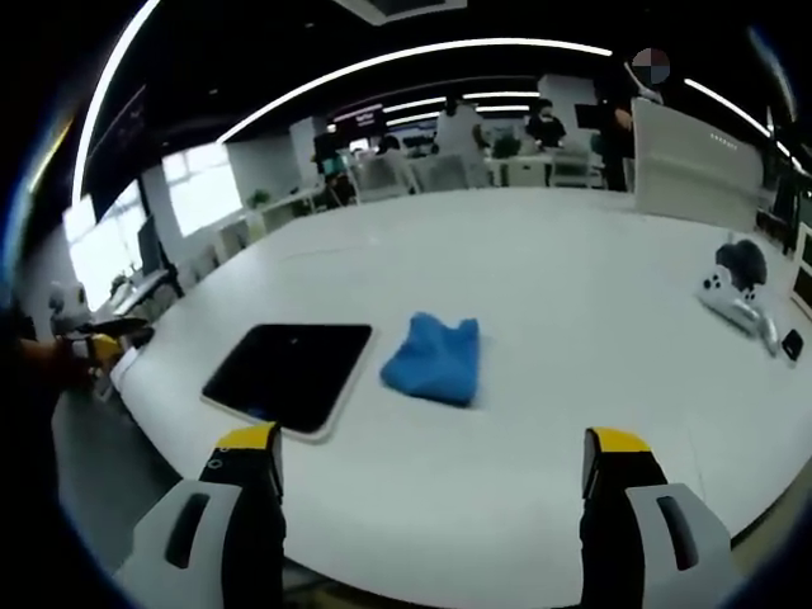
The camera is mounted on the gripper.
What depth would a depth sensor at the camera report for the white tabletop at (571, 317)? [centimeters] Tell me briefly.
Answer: Depth: 28.1 cm.
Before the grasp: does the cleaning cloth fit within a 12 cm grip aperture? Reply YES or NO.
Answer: YES
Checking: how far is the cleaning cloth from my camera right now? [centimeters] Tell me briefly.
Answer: It's about 24.6 cm away.
